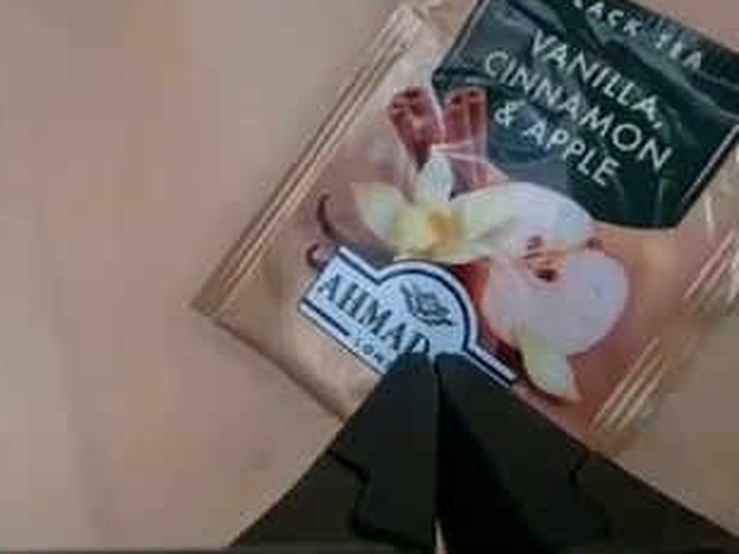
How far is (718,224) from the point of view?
9.5 centimetres

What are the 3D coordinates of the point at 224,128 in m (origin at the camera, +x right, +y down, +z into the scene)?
(-0.023, -0.023, 0.120)

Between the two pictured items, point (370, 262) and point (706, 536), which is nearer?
point (706, 536)

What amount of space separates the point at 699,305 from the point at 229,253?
0.065 m

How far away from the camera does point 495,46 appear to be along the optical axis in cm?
10.6

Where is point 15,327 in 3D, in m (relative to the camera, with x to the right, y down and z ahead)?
(-0.059, 0.008, 0.128)

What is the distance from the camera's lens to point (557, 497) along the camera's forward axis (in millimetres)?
66

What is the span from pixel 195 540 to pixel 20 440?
0.115 feet

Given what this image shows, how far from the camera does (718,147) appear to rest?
96mm

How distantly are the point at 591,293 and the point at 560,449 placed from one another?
2.8 cm

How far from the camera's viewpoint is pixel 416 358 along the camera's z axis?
4.07 inches

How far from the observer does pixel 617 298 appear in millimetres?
97

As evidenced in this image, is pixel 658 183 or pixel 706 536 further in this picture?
pixel 658 183

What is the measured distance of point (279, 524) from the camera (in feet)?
0.201

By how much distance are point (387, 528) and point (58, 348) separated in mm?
82

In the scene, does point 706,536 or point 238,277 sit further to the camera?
point 238,277

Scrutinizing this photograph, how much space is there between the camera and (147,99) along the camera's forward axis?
127 mm

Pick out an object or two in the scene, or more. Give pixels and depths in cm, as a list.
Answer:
- dark label (620, 87): 10.0 cm
